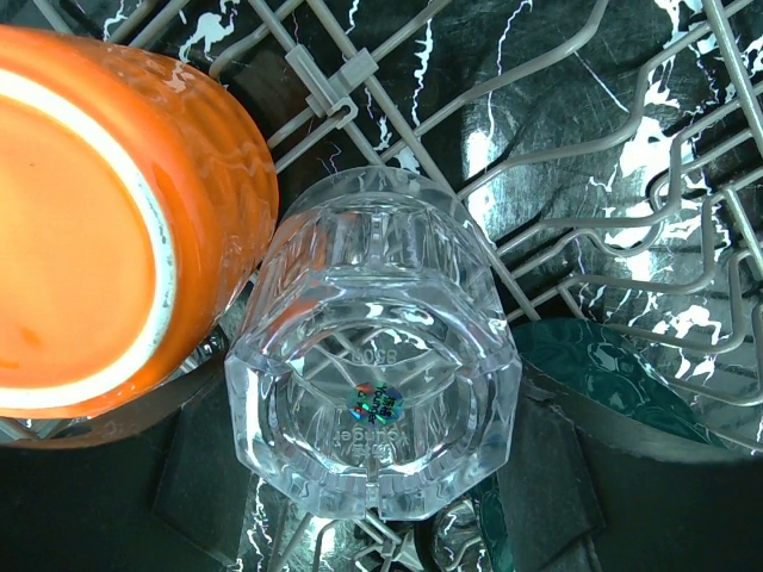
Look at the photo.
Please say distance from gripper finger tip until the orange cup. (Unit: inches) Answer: 3 in.
